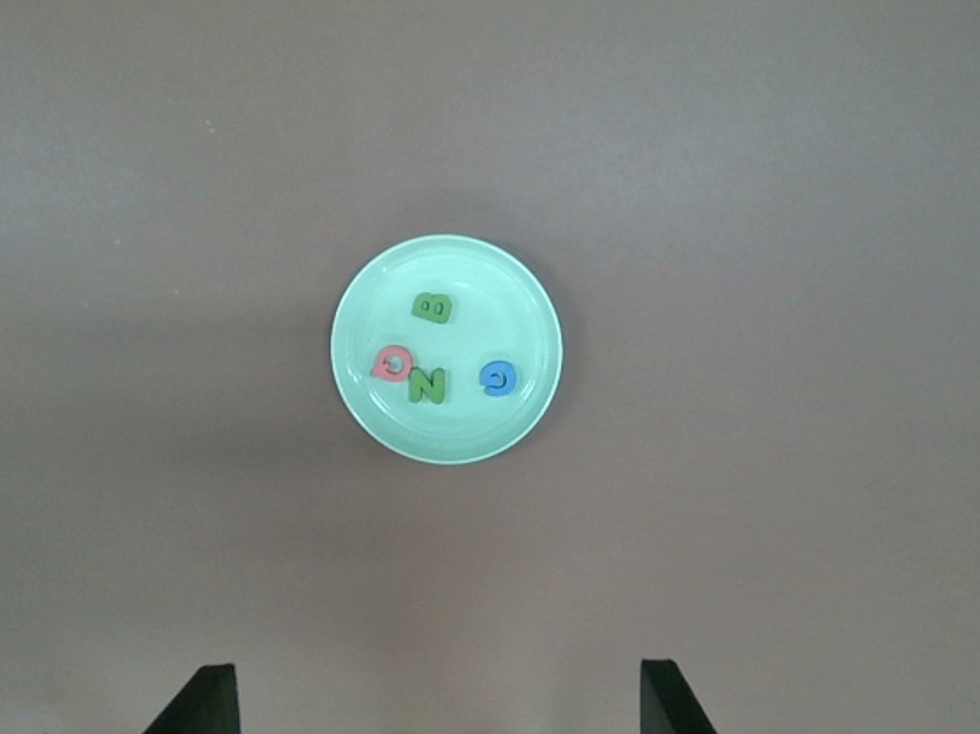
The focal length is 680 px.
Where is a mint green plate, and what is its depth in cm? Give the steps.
Position in the image: (447, 338)
Opposite edges: (365, 268), (529, 432)
Size in the image = √((529 − 365)² + (432 − 268)²) = 232 px
Physical size ≈ 19.9 cm
Depth = focal length × physical size / size in the image = 680 × 19.9 / 232 = 58.3 cm
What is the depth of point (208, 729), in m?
0.13
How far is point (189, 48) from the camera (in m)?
0.55
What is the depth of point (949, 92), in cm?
53.4
